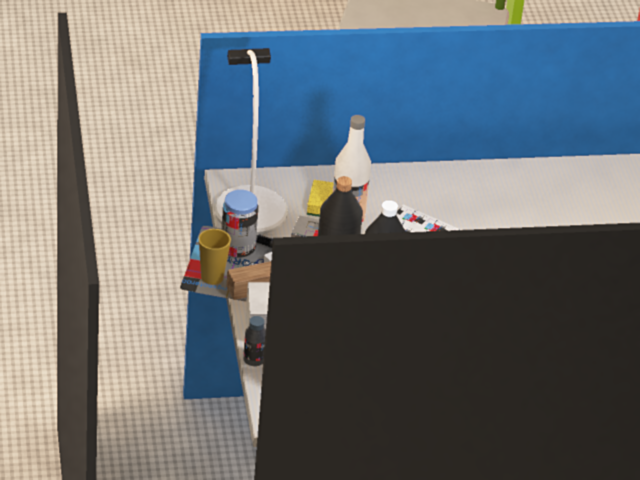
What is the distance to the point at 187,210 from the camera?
630.9 centimetres

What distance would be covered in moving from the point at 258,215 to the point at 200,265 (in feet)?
0.763

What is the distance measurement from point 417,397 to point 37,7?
298.9cm

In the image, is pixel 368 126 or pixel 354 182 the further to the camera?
pixel 368 126

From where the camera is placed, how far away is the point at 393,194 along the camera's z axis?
5147mm

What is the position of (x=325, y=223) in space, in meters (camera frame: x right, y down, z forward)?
(0.011, -0.034, 4.704)

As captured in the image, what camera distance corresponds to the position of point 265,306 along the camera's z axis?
4708 millimetres

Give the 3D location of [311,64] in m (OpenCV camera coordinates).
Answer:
(-0.019, -0.389, 5.133)

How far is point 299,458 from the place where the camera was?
174.65 inches

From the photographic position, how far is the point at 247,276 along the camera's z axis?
4.824 m

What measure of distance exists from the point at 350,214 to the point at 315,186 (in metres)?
0.420

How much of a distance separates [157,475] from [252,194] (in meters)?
0.954

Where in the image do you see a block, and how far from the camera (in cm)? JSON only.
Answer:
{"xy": [246, 276], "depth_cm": 482.3}

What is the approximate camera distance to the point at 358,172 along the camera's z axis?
4.895 metres

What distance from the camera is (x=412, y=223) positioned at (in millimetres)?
5074

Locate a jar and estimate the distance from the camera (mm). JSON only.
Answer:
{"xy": [240, 222], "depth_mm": 4872}

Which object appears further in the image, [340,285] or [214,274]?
[214,274]

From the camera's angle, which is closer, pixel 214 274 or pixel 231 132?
pixel 214 274

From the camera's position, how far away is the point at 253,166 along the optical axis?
16.324 feet
